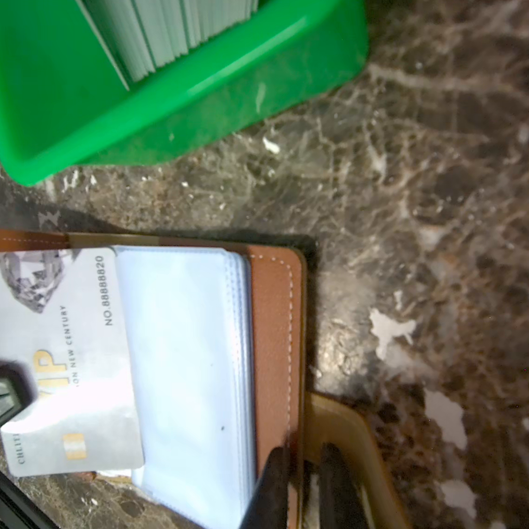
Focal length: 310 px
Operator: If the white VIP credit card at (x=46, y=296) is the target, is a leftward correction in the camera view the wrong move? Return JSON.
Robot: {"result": "no"}
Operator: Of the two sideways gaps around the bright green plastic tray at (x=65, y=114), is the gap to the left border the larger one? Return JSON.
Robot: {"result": "no"}
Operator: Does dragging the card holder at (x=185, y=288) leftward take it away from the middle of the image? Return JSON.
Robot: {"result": "yes"}
